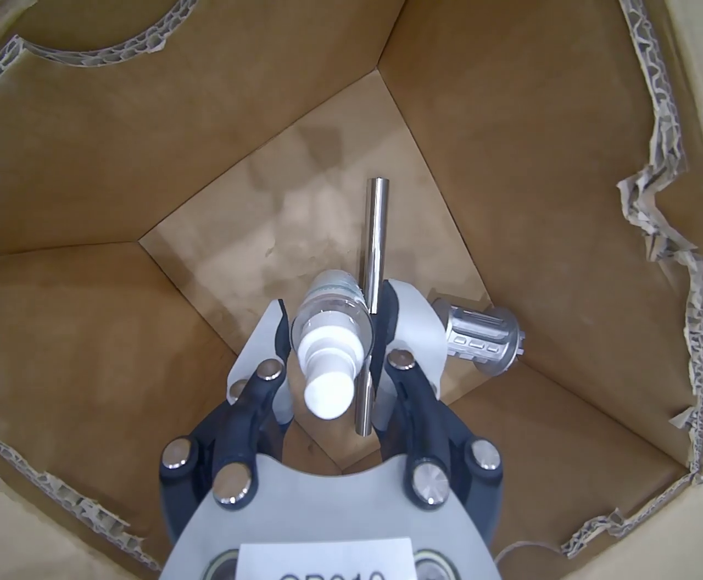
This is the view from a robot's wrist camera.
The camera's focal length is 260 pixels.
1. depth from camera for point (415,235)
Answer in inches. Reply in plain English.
From where the picture was taken, point (415,235) is about 9.1in away.
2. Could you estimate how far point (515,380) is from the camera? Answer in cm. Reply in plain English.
Point (515,380) appears at a camera distance of 25.4cm.
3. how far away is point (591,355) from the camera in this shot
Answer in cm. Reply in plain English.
Point (591,355) sits 16.1cm from the camera.
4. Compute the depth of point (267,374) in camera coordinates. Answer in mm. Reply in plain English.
The camera sees point (267,374) at a depth of 86mm.
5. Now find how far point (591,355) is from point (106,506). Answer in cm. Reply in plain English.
Taking depth into account, point (106,506) and point (591,355) are 26.4cm apart.
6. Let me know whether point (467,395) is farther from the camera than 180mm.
yep
